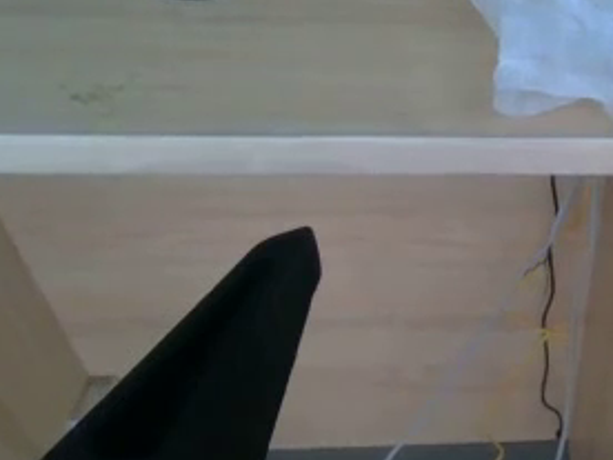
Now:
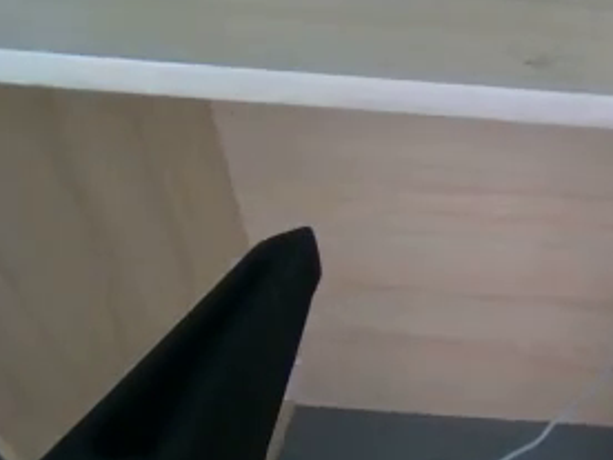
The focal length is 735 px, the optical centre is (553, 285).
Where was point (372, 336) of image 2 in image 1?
hidden
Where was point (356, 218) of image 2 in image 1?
[151, 253]
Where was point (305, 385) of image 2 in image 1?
hidden
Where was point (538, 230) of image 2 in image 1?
[355, 249]
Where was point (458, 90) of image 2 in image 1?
out of view
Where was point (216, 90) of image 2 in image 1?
out of view
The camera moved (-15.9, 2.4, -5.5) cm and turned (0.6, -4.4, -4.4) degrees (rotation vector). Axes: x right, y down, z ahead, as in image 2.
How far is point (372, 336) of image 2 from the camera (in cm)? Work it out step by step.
Same point in image 1: hidden, so can't triangulate
Depth by eye ≈ 118.9 cm
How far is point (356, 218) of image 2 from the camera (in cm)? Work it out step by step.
Same point in image 1: (151, 253)
Lens distortion: small
Corrected for the turn = (151, 253) rotated by (-0.6, 4.4, 4.4) degrees = (225, 234)
Shift in x = 225 - 356 = -131 px
Pixels from centre = 225 - 553 = -328 px
Depth = (focal length * move right - pixels from centre * move ahead) / shift = (735 * (-15.9) - (-328) * (-5.5)) / (-131) = (-11686.5 - 1804) / (-131) = -13490.5 / (-131) = 103.0 cm
